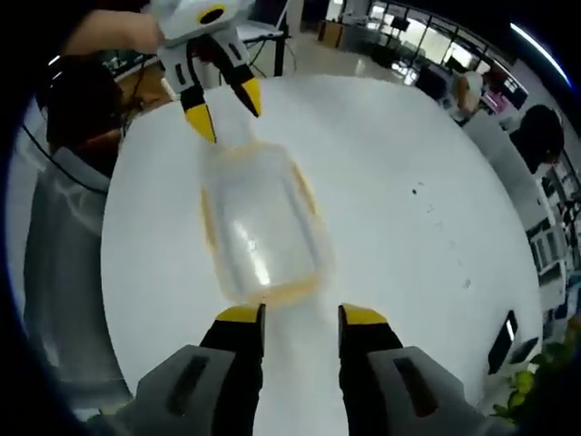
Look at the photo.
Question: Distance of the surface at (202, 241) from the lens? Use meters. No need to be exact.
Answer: Its depth is about 0.24 meters.

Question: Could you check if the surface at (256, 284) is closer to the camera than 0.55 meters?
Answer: yes

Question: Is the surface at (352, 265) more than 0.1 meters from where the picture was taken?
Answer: yes

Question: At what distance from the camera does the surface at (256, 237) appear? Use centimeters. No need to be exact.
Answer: About 25 centimeters from the camera.

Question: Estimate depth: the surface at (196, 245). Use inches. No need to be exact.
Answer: The depth is 9 inches.

